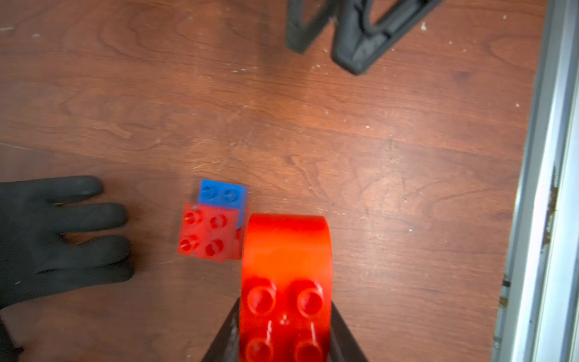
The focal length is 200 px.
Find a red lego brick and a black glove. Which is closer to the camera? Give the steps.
Red lego brick: pixel (210, 235), depth: about 13.5 cm
Black glove: pixel (47, 265), depth: about 16.8 cm
Compare the depths: 13.5 < 16.8
Closer to the camera: red lego brick
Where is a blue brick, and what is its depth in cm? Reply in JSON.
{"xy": [218, 194], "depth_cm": 15.1}
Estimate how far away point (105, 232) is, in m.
0.20
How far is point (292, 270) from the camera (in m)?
0.07
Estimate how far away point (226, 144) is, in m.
0.19
